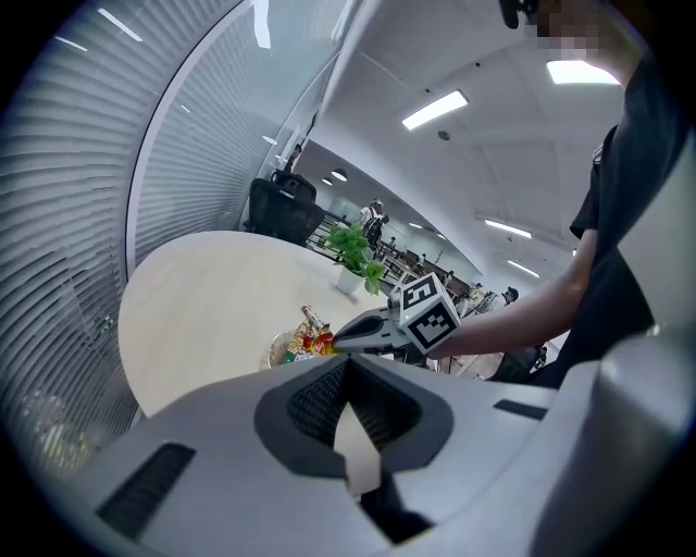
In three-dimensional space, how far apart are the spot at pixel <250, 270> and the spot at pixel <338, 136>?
3688 millimeters
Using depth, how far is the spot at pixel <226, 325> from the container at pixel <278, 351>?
118 millimeters
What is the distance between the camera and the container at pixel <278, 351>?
255 millimeters
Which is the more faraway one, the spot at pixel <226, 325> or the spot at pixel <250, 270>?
The spot at pixel <250, 270>
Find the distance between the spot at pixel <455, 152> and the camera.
2770 millimeters
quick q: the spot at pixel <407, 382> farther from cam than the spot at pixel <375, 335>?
No
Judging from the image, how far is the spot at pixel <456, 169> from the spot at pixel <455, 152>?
408 millimeters
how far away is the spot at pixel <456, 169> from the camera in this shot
3065 millimeters
